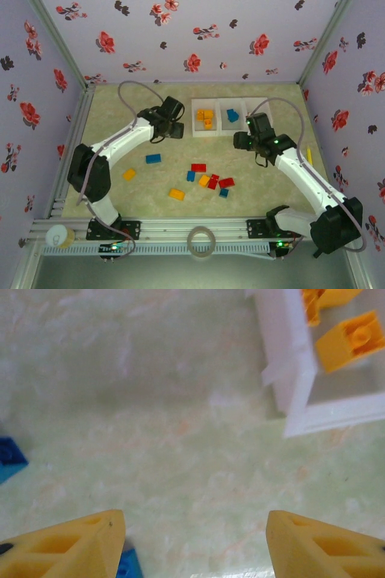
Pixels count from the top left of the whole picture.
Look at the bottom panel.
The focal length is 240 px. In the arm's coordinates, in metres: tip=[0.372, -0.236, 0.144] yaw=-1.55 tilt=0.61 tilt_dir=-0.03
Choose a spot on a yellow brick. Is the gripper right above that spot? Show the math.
Yellow brick: at (353, 343)
Going straight down, the gripper lands at: (191, 478)
Gap right in the picture ≈ 0.128 m
Gap up in the picture ≈ 0.112 m
Picture right, in the arm's axes = (cos(yaw), sin(yaw)) = (cos(-1.55), sin(-1.55)) = (0.021, -1.000)
Picture up, in the arm's axes = (-sin(yaw), cos(yaw)) = (1.000, 0.021)
Move = gap right × picture right + gap up × picture up = 0.128 × (0.021, -1.000) + 0.112 × (1.000, 0.021) = (0.115, -0.126) m
New position = tip + move = (0.372, -0.236) + (0.115, -0.126) = (0.487, -0.362) m
Distance to move = √(0.115² + (-0.126)²) = 0.171 m
Lined up (within 0.02 m)? 0.171 ≥ 0.02, so no
